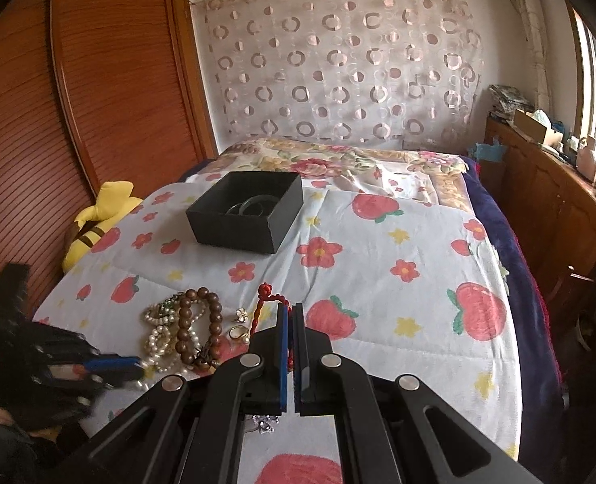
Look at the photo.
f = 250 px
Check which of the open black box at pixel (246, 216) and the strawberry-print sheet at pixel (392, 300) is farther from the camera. The open black box is farther.
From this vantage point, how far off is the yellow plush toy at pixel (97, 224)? Approximately 61.8cm.
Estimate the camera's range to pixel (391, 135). The camera is 185.3cm from pixel (391, 135).
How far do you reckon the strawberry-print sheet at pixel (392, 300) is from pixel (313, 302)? Roughly 8.3cm.
